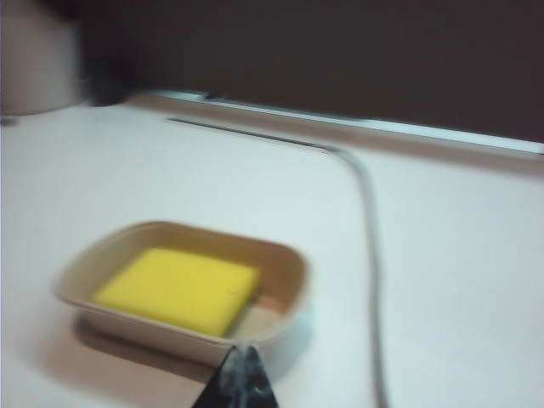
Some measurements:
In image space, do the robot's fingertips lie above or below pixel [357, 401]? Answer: above
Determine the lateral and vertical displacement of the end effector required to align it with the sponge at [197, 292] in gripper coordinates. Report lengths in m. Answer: 0.053 meters left and 0.126 meters down
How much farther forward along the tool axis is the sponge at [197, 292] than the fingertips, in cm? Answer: approx. 14.8 centimeters
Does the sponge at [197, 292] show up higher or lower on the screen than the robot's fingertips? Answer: higher
